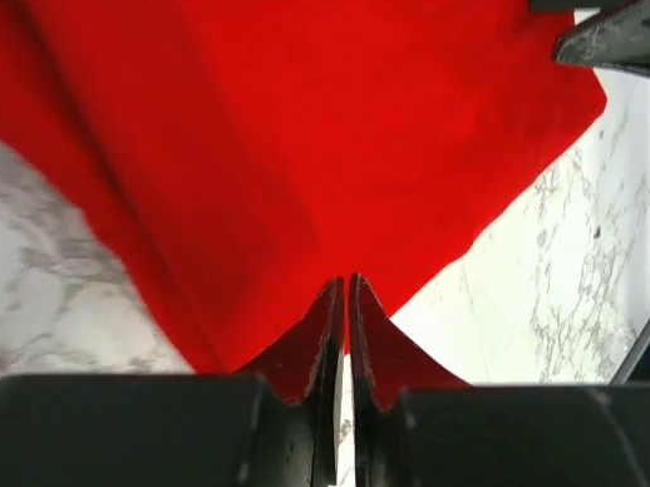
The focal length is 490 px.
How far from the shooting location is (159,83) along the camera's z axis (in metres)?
0.136

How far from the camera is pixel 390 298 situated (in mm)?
215

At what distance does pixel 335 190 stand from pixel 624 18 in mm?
142

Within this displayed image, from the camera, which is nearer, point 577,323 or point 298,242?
point 298,242

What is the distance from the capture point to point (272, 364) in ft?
0.274

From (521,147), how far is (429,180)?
0.074m

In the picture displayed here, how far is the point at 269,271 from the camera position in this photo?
173mm

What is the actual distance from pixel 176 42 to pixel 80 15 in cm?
2.4

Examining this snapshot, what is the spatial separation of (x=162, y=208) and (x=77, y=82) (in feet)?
0.132

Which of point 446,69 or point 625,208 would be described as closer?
point 446,69

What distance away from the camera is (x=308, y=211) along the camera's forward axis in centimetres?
17.8

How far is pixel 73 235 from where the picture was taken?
0.141m

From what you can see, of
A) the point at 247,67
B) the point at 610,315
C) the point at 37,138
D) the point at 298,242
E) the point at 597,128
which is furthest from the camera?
the point at 610,315

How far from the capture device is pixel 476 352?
0.308 meters

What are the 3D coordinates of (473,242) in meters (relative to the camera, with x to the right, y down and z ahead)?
(0.084, 0.000, 0.274)

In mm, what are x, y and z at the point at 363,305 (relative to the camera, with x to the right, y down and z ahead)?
(9, 15, 116)

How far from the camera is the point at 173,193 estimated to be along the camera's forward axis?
14.7 cm

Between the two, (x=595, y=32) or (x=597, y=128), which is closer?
(x=595, y=32)

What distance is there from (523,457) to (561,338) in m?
0.416

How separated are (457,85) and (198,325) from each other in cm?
14.7

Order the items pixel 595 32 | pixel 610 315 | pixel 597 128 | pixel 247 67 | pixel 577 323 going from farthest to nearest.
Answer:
1. pixel 610 315
2. pixel 577 323
3. pixel 597 128
4. pixel 595 32
5. pixel 247 67

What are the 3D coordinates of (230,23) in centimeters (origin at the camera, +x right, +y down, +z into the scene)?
(-2.8, -6.5, 14.4)

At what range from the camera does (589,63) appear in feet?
0.702
